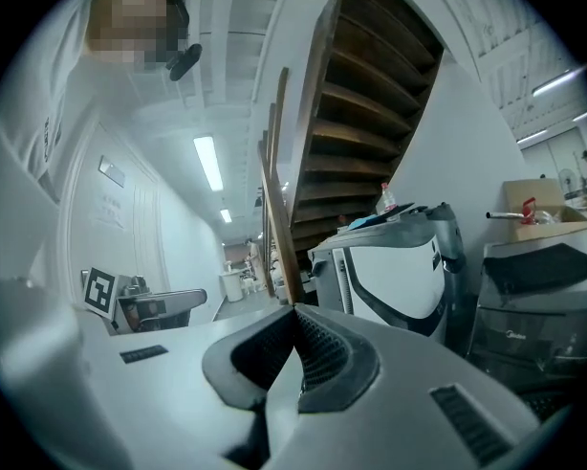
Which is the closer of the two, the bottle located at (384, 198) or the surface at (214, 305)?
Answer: It's the bottle located at (384, 198).
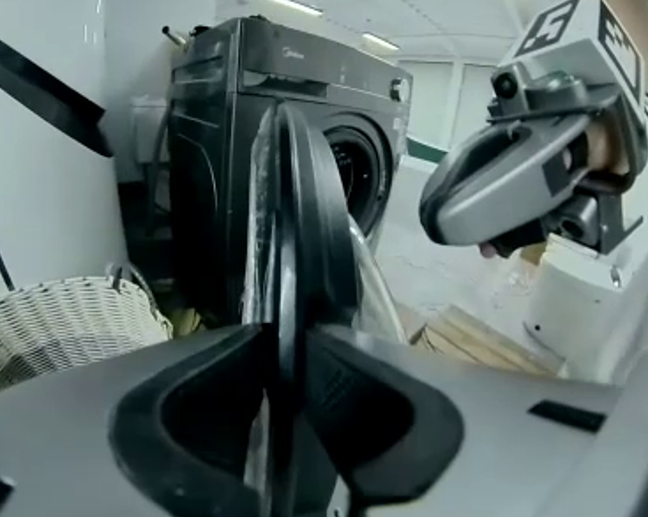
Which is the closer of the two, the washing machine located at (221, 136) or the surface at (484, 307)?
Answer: It's the washing machine located at (221, 136).
